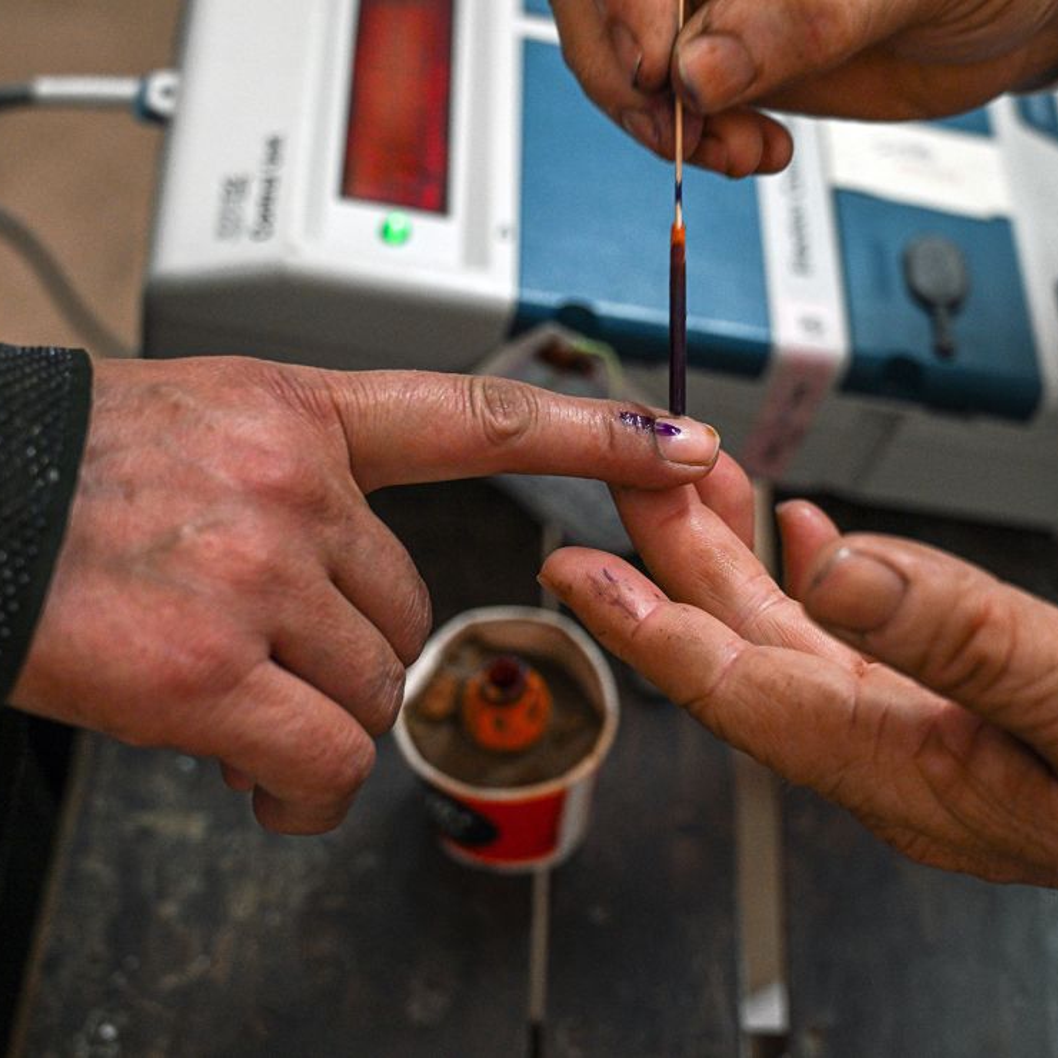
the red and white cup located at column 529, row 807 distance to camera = 441 mm
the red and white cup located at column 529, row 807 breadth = 65 mm
